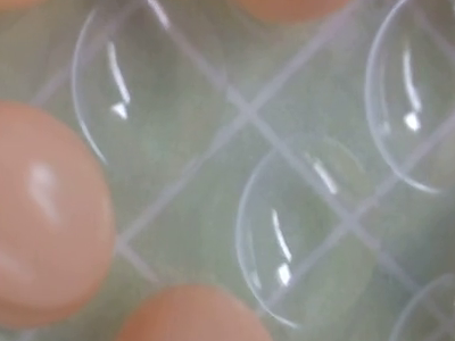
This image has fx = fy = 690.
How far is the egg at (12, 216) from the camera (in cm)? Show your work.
Actual size ~ 4.7 cm
Edge pixels: (12, 104), (12, 326)
Size in pixels = 326 - 104 = 222 px
Depth = focal length * actual size / size in pixels = 690 * 4.7 / 222 = 14.6 cm
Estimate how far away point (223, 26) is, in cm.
16.8
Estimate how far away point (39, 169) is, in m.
0.138
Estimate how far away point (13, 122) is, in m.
0.141
